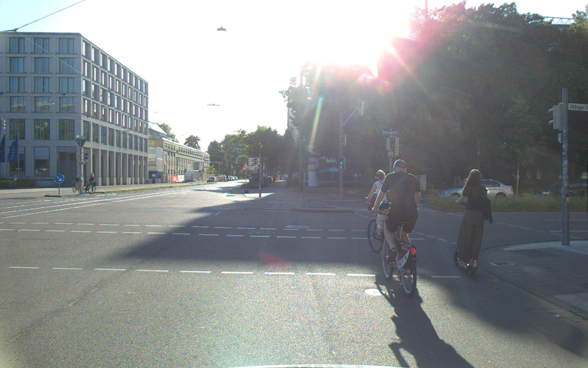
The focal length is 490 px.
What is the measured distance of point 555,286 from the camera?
24.2ft

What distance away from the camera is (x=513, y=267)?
8.77 metres

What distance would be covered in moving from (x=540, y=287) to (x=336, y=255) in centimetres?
390

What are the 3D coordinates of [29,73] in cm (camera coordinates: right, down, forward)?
(-4214, -1607, 7743)

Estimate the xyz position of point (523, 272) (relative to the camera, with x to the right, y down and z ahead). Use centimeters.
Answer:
(383, 148, 843)

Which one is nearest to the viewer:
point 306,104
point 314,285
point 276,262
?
point 314,285

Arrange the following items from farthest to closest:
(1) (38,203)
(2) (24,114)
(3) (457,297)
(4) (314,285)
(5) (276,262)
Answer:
1. (2) (24,114)
2. (1) (38,203)
3. (5) (276,262)
4. (4) (314,285)
5. (3) (457,297)

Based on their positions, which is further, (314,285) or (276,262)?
(276,262)

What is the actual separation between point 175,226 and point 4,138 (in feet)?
226

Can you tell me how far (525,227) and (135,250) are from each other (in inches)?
467

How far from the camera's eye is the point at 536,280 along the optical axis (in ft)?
25.6

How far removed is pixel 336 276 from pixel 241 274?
1539 mm

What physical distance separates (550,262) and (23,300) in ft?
27.9

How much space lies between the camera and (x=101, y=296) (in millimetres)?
6370

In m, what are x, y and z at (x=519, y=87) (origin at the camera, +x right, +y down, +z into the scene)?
(18.58, -7.47, 41.65)

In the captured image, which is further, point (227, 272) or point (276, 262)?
point (276, 262)

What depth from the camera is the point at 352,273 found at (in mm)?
8259

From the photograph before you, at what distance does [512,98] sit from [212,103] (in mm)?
29384

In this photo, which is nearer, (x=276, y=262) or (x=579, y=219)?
(x=276, y=262)

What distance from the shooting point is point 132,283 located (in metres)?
7.15

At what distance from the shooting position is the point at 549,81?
39.0 m

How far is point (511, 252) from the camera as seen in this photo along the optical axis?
34.6 ft

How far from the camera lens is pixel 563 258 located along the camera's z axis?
9.46 meters
